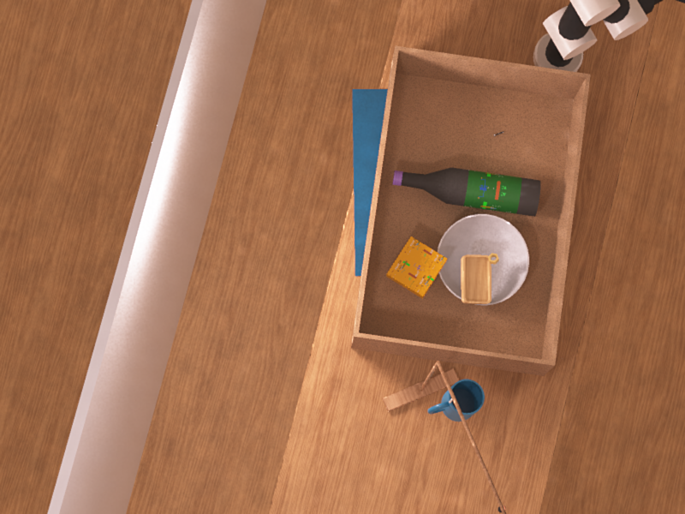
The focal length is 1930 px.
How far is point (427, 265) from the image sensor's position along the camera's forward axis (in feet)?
12.829

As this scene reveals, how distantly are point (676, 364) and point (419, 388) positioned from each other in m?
1.116

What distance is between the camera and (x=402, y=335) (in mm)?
3959

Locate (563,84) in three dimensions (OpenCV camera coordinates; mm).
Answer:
(456, -355, 3966)

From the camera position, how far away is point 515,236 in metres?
3.964

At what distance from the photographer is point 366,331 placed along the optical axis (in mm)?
3959

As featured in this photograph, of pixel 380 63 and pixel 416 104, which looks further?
pixel 380 63

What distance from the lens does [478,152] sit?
4035 millimetres

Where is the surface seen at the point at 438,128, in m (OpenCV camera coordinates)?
(0.202, -0.271, 4.042)

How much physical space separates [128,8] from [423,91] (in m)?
1.179

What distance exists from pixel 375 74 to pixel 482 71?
99.6cm

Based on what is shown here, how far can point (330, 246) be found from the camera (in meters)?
4.846

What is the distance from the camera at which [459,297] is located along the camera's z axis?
12.865 ft

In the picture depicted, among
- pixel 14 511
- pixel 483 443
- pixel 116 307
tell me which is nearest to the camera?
pixel 116 307

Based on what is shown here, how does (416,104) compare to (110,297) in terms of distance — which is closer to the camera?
(110,297)

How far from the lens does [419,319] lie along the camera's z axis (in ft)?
13.013

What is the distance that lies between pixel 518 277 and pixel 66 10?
1.600 meters
